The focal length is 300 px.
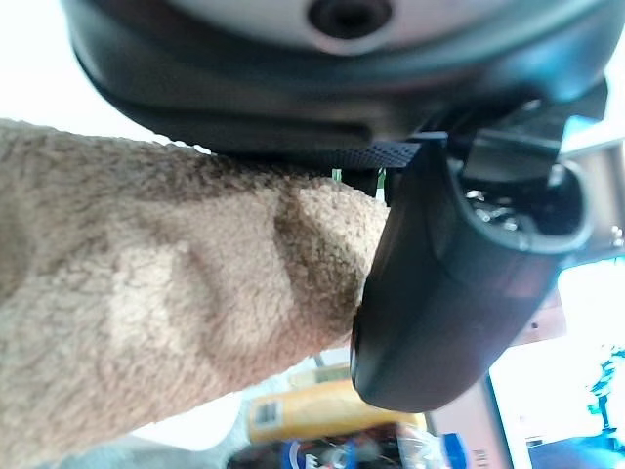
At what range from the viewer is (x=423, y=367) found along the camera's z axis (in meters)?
0.068

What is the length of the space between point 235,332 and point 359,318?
0.102 ft

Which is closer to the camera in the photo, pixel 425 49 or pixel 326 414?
pixel 425 49

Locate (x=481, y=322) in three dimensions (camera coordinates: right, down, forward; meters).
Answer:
(0.030, 0.015, 0.059)

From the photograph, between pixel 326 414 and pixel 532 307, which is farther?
pixel 326 414

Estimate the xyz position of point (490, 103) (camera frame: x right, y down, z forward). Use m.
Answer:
(0.027, -0.024, 0.050)

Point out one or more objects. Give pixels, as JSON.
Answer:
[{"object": "fleecy cloth", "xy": [165, 314]}]

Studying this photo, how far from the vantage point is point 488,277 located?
52mm

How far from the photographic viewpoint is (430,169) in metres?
0.056

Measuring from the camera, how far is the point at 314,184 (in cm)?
8.2

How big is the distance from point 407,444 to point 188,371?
0.852ft

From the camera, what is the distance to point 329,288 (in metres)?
0.079

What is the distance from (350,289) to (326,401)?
264 millimetres

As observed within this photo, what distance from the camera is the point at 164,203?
65mm

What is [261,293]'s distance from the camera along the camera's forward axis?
7.2cm

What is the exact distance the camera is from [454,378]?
2.73 inches
